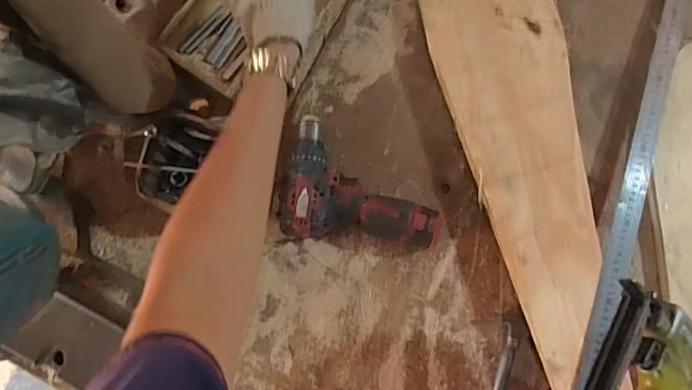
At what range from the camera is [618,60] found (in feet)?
2.145

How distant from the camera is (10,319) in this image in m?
0.327

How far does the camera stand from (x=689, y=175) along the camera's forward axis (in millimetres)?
615

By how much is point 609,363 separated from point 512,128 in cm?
29.7

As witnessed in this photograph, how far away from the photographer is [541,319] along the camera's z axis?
578 mm

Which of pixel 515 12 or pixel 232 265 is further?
pixel 515 12

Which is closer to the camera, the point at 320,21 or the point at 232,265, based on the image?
the point at 232,265

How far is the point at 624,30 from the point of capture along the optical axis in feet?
2.165

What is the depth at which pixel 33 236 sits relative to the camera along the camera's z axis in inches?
12.25

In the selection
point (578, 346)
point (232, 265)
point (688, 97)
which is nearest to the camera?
point (232, 265)

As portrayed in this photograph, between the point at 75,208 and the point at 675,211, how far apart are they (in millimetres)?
741

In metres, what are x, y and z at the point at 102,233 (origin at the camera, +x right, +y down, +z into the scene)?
(-0.308, 0.049, 0.633)

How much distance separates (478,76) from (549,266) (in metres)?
0.247

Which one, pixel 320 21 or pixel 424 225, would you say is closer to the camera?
pixel 424 225

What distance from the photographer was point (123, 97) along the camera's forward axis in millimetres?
506

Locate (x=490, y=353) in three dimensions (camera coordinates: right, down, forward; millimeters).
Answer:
(176, 193, 610)

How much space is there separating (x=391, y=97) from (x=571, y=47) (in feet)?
0.812

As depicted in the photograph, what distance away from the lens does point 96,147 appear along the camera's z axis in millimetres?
644

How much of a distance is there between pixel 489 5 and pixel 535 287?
355mm

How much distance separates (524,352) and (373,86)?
15.06 inches

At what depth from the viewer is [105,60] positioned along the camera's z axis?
481 mm

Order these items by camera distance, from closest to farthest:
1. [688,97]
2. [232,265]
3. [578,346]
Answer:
[232,265]
[578,346]
[688,97]

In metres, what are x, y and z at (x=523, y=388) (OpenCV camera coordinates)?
(0.213, 0.232, 0.601)
